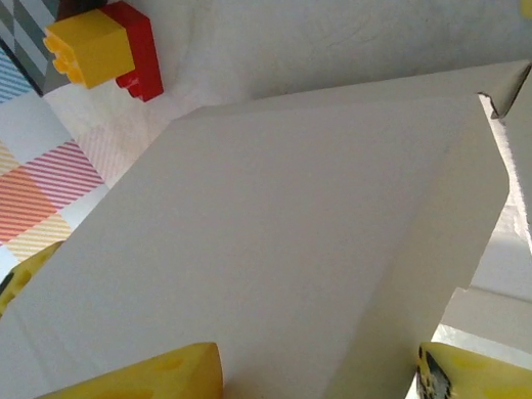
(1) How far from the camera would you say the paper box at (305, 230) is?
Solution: 11.5 centimetres
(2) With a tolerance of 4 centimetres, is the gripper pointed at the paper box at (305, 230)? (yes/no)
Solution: yes
